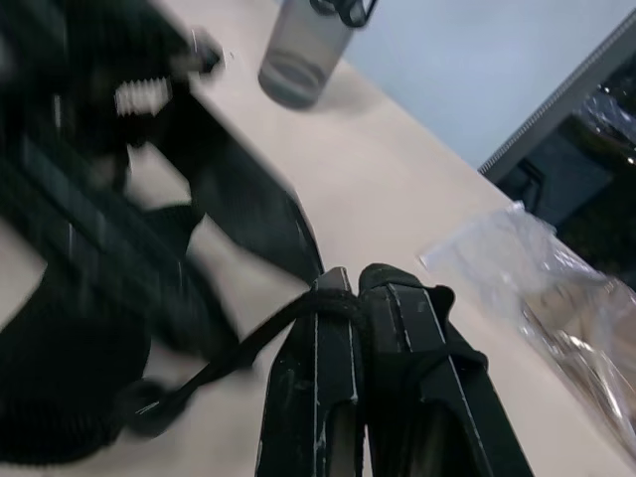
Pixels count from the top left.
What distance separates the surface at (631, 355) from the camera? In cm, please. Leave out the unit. 38.4
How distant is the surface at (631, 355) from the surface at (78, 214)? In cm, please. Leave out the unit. 48.9
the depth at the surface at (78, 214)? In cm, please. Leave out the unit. 8.1
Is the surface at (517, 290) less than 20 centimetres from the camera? Nope
